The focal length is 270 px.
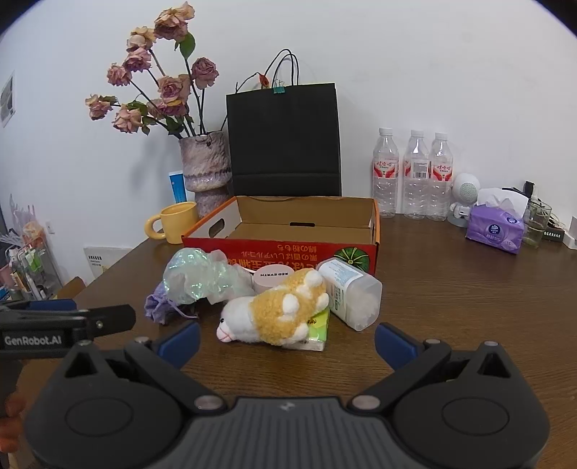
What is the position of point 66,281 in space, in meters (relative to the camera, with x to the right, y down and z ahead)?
(-1.512, 0.149, 1.354)

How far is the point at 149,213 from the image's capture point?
0.90m

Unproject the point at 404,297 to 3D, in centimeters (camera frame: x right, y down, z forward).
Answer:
(17.1, 5.6, 37.0)

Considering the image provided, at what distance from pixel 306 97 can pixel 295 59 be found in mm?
178

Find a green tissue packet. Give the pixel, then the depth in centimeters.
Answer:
[319,332], 29.7 centimeters

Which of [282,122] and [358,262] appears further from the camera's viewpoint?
[282,122]

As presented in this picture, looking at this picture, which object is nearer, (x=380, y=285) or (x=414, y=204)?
(x=380, y=285)

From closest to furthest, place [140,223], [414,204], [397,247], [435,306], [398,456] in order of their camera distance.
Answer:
[398,456] < [435,306] < [397,247] < [414,204] < [140,223]

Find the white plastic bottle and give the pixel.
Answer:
[352, 292]

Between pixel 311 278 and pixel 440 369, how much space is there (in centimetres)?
22.9

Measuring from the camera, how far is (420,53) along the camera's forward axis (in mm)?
461

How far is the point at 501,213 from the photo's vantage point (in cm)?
44.9

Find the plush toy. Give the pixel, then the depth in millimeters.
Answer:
(278, 314), 259 millimeters

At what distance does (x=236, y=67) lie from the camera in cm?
58.8

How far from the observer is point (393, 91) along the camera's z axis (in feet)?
1.76

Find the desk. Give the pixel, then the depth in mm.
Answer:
[451, 296], 358 mm

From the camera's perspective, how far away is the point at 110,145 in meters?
0.80

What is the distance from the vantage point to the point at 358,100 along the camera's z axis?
57.2 cm

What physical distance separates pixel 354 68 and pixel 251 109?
285mm

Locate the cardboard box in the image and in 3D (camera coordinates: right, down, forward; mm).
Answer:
(307,231), at (41, -64, 603)

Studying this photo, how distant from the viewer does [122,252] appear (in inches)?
40.56

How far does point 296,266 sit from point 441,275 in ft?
0.83
